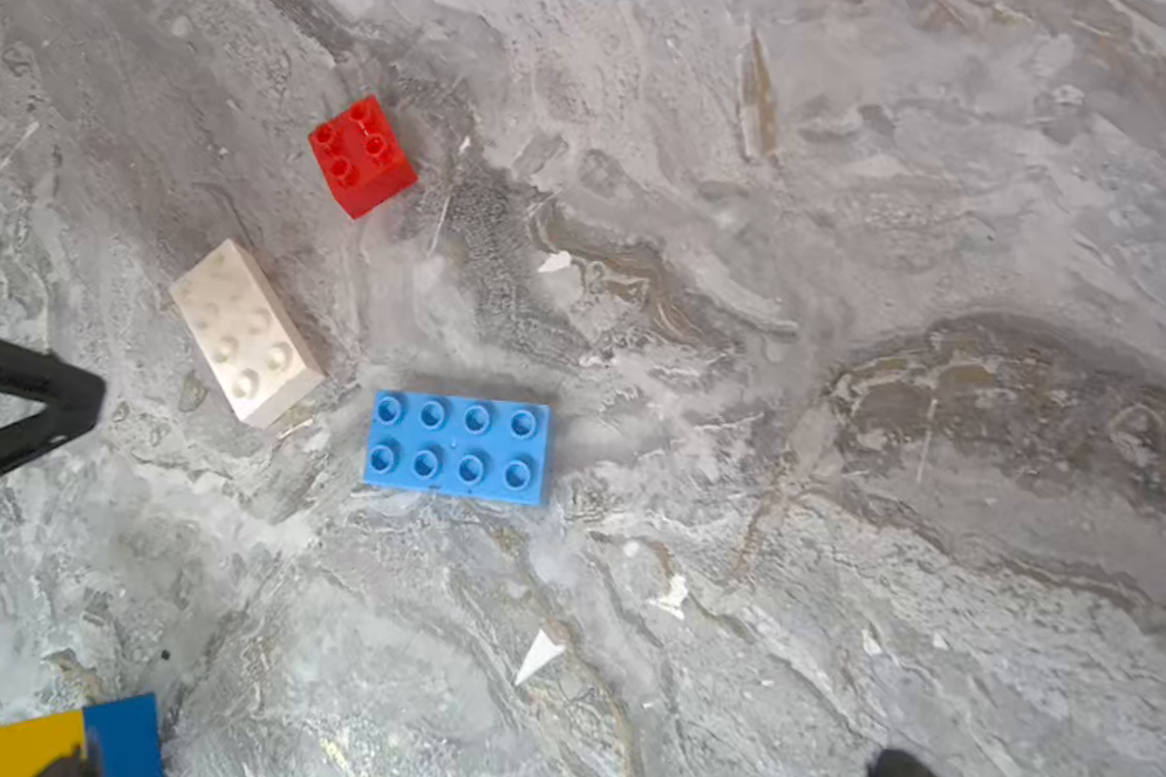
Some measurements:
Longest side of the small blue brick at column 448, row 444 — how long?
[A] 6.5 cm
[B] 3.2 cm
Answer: [A]
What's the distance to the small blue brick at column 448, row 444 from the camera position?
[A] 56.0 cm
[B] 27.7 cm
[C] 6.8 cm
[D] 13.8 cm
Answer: [B]
